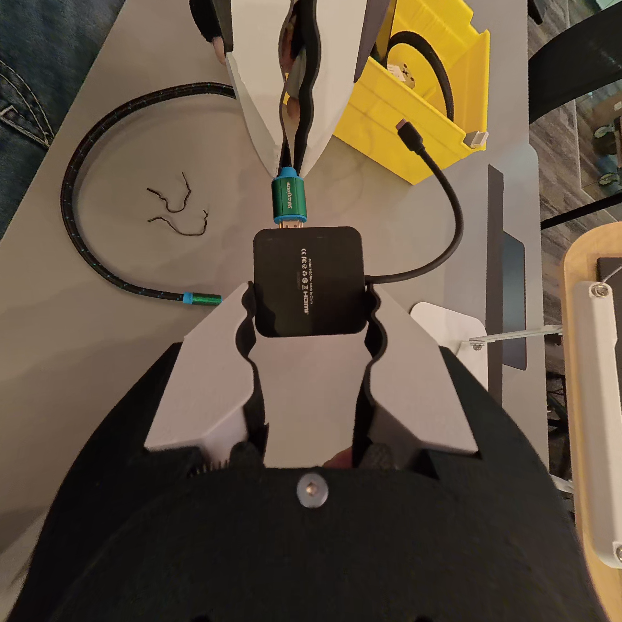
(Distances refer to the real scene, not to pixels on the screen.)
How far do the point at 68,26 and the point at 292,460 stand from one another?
46.5cm

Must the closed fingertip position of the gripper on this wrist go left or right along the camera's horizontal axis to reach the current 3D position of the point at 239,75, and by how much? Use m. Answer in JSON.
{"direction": "left", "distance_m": 0.034}

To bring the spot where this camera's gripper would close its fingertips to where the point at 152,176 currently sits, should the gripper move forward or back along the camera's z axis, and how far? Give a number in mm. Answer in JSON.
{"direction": "forward", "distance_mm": 94}

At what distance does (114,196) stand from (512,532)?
31.3cm

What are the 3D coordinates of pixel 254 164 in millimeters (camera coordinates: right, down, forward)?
(-64, -165, 294)

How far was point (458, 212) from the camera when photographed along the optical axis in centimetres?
17.6

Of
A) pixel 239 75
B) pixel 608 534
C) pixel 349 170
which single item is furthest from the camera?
pixel 349 170

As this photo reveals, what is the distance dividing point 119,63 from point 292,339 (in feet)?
1.027

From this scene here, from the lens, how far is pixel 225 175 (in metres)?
0.278

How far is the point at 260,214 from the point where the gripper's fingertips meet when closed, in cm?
17.4

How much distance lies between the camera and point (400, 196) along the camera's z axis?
0.392 m

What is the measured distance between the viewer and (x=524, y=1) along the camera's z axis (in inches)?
28.74

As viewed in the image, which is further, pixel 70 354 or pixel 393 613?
pixel 70 354

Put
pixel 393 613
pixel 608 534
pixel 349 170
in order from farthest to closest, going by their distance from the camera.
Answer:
1. pixel 349 170
2. pixel 608 534
3. pixel 393 613

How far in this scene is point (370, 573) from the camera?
0.040 metres

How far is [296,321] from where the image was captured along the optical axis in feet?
0.459

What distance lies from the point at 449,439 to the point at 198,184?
0.295 meters

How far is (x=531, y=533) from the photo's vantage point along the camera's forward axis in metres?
0.048

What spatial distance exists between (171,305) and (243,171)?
16.5 cm

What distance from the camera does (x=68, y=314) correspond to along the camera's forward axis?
205 millimetres

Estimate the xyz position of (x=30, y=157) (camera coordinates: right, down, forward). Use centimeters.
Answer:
(-24.6, -13.4, 22.9)

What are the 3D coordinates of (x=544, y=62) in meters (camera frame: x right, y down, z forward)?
(0.821, -0.874, 0.918)

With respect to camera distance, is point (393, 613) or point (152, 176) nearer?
point (393, 613)

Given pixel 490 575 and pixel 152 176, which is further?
pixel 152 176

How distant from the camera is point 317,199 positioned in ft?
1.068

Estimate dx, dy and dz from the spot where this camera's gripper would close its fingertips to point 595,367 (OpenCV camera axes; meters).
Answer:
(0.225, 0.060, 0.054)

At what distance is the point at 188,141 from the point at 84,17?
143 millimetres
